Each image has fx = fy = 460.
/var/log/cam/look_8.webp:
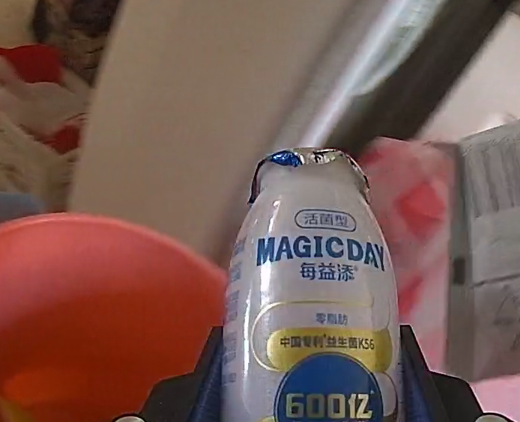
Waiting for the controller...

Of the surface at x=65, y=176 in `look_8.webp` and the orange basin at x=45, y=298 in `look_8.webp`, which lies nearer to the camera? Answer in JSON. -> {"estimate": "orange basin at x=45, y=298 in `look_8.webp`"}
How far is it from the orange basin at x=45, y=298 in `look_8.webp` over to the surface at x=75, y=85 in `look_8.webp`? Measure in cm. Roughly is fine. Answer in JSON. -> {"estimate_cm": 84}
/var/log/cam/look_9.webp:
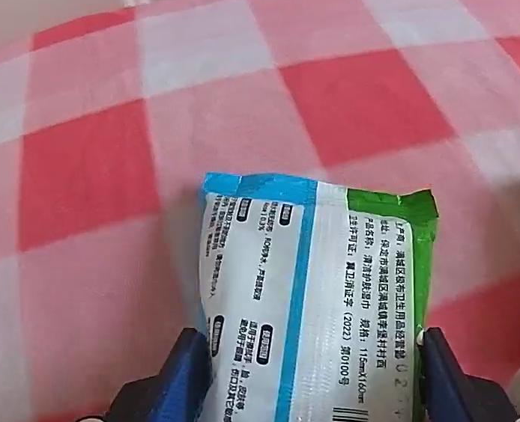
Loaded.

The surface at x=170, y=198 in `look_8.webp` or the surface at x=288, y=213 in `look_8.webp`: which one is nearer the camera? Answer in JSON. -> {"estimate": "surface at x=288, y=213 in `look_8.webp`"}
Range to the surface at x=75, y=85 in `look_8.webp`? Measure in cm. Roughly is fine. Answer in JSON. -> {"estimate_cm": 98}
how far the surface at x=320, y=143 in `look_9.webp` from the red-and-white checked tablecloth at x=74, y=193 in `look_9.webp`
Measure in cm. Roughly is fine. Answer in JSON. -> {"estimate_cm": 9}
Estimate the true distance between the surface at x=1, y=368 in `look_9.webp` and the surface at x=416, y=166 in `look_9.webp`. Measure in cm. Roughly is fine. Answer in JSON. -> {"estimate_cm": 16}
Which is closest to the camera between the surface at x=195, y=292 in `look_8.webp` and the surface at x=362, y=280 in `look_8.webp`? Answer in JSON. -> {"estimate": "surface at x=362, y=280 in `look_8.webp`"}
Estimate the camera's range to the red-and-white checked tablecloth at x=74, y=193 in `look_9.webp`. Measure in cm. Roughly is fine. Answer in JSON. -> {"estimate_cm": 16}
